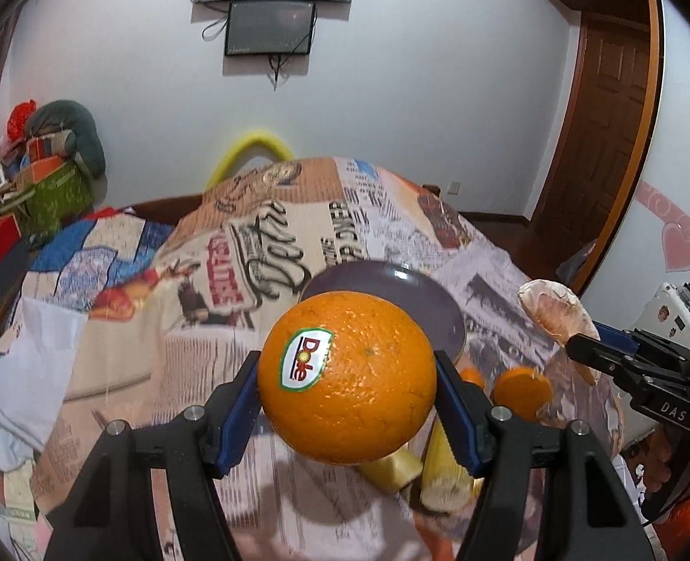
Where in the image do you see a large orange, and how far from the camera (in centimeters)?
(347, 377), 7.9 centimeters

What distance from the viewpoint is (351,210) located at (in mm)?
572

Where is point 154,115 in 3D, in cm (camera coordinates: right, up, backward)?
(-94.8, 81.2, -103.3)

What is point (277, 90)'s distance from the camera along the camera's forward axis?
116.5 cm

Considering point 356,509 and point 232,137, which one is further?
point 232,137

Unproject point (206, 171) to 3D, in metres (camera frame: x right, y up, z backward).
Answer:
(-0.725, 0.567, -1.320)

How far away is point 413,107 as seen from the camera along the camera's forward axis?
1.378 m

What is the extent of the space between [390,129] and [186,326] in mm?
1523

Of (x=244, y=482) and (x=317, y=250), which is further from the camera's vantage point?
(x=317, y=250)

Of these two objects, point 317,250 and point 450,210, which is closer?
point 317,250

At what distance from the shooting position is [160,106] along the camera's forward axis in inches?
40.03

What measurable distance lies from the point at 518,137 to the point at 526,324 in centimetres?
192.0

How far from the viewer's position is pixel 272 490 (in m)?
0.167

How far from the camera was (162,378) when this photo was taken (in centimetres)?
24.0

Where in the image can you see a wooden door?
(603, 132)

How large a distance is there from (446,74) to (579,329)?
1.688 meters

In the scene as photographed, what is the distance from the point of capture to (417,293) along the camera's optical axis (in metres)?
0.370

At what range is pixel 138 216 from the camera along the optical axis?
2.545 feet

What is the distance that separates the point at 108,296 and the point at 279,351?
0.368 metres
